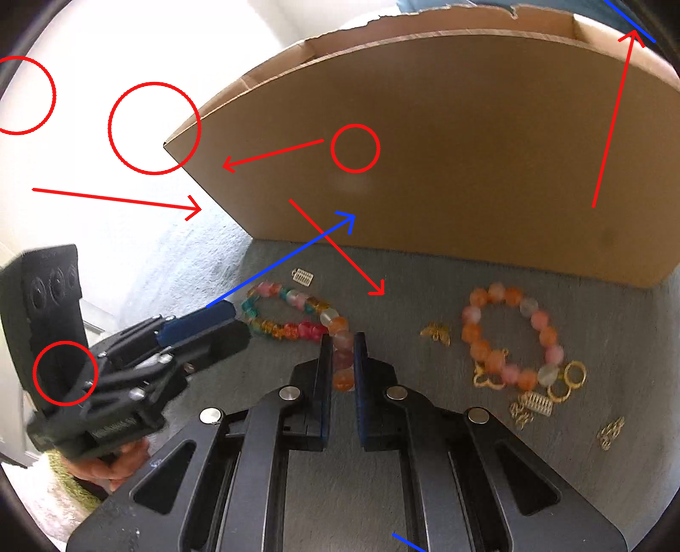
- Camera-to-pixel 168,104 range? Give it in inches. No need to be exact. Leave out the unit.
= 30
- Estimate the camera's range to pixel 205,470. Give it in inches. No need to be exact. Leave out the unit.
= 2
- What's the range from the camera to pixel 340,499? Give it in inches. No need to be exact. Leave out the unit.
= 4
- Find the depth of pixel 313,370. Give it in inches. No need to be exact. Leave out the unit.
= 4
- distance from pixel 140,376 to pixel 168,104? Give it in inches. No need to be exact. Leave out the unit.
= 51
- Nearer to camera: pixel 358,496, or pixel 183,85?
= pixel 358,496
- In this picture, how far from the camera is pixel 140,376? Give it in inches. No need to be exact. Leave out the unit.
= 4
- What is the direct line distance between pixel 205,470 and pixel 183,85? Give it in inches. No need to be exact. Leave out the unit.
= 56
